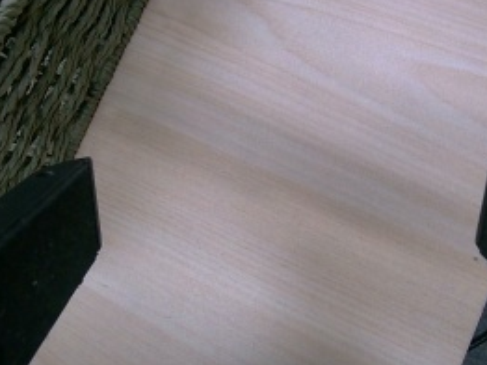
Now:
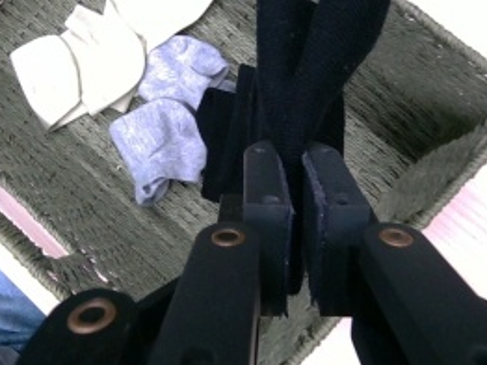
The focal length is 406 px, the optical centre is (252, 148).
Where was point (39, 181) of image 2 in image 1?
out of view
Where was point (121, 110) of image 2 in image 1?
out of view
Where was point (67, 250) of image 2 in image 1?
out of view
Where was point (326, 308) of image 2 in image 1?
on the gripper
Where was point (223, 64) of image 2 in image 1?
out of view
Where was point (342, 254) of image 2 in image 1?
on the gripper
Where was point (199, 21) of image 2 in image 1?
out of view
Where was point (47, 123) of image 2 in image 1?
out of view
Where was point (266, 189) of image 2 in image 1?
on the gripper
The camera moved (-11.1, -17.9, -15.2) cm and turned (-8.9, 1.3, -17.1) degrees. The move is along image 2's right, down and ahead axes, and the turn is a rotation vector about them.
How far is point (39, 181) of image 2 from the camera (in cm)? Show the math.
In image 1: out of view, so can't triangulate
Depth by eye ≈ 33.8 cm
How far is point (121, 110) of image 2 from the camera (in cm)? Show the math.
In image 1: out of view, so can't triangulate
Depth by eye ≈ 34.7 cm
